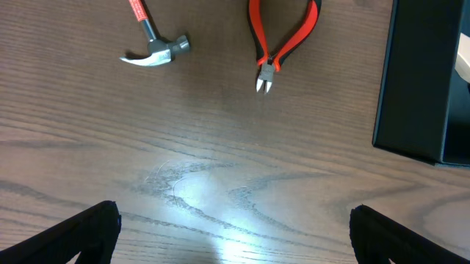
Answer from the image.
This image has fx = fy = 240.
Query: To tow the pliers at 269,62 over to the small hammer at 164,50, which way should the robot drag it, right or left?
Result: left
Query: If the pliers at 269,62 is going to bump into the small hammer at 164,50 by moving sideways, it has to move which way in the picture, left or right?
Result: left
